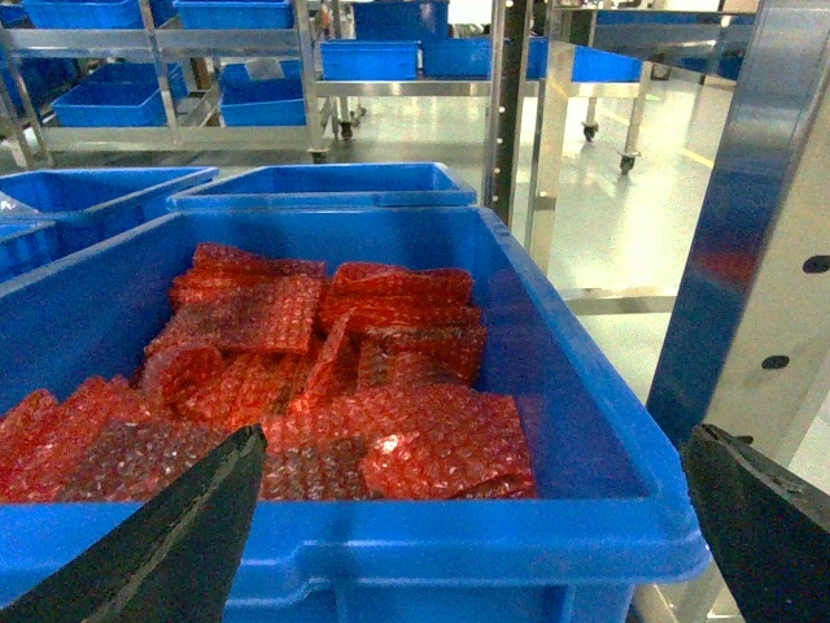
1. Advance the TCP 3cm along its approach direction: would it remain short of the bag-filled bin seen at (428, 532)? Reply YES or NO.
NO
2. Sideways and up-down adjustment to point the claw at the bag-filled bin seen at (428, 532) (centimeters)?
left: 0.8cm, then down: 4.7cm
